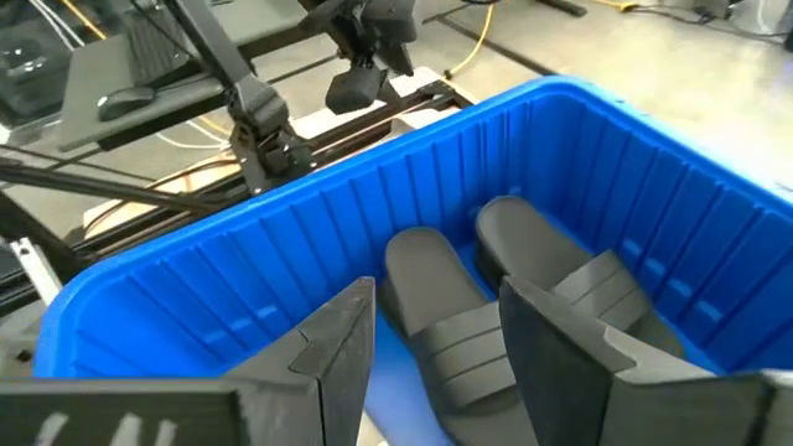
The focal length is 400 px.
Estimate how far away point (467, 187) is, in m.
0.496
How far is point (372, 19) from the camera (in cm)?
45.1
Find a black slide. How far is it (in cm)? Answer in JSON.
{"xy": [527, 252], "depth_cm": 43.7}
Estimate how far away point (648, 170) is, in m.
0.403
